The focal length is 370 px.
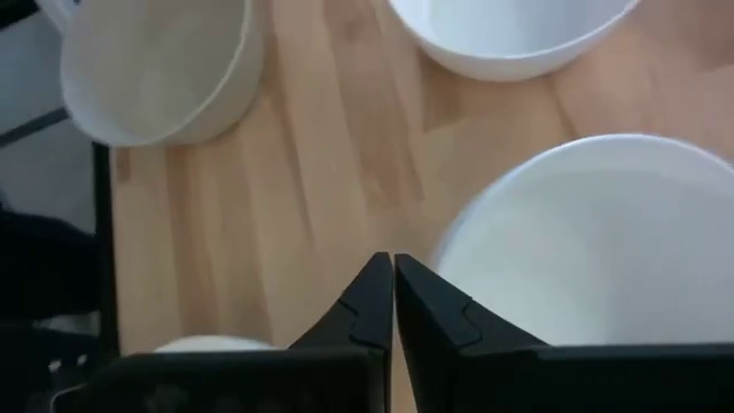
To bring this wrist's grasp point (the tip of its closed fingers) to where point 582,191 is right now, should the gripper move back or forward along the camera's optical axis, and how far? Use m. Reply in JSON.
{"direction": "forward", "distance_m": 0.052}

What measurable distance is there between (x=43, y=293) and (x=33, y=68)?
0.249 meters

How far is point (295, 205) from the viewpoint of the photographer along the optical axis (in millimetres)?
285

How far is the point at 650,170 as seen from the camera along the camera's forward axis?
15.1 cm

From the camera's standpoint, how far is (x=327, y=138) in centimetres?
28.7

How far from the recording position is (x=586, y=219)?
0.170 m

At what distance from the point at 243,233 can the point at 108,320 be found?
0.474 feet

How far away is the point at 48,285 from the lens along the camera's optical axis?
331 mm

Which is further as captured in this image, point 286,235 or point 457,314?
point 286,235

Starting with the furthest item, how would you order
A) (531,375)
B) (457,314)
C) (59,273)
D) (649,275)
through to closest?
1. (59,273)
2. (649,275)
3. (457,314)
4. (531,375)

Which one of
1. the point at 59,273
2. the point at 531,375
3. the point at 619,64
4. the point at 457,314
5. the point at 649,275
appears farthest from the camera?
the point at 59,273

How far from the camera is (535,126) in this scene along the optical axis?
0.246 metres

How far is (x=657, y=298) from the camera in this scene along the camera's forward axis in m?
0.177

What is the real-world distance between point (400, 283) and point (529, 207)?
0.327 feet

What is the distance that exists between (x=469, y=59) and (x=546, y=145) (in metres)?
0.080

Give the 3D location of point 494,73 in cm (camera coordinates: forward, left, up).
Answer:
(22.8, -7.9, 8.0)

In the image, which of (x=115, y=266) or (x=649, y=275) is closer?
(x=649, y=275)

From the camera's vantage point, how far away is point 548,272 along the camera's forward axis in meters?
0.185

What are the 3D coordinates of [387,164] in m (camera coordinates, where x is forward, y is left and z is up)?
(0.270, -0.016, 0.029)

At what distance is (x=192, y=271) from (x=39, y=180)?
208 mm

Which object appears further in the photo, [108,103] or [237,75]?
[108,103]

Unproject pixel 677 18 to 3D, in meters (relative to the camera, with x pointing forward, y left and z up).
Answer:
(0.233, -0.196, 0.117)

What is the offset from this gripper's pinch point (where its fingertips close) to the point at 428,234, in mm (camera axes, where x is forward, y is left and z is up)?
(144, -32, -1)

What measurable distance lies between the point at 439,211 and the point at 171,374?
23.0cm

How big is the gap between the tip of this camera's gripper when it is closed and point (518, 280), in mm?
101

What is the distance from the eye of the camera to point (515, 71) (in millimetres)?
221

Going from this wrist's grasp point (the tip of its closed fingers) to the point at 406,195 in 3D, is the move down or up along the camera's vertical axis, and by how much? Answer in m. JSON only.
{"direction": "up", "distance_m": 0.025}
